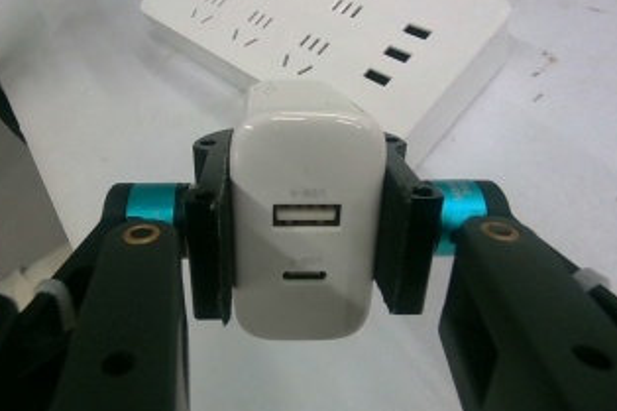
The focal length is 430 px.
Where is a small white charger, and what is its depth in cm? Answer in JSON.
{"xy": [309, 144], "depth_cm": 8.9}
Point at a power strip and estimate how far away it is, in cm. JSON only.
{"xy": [338, 20], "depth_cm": 21.2}
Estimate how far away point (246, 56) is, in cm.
22.8
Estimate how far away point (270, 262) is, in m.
0.097
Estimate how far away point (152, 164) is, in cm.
26.4
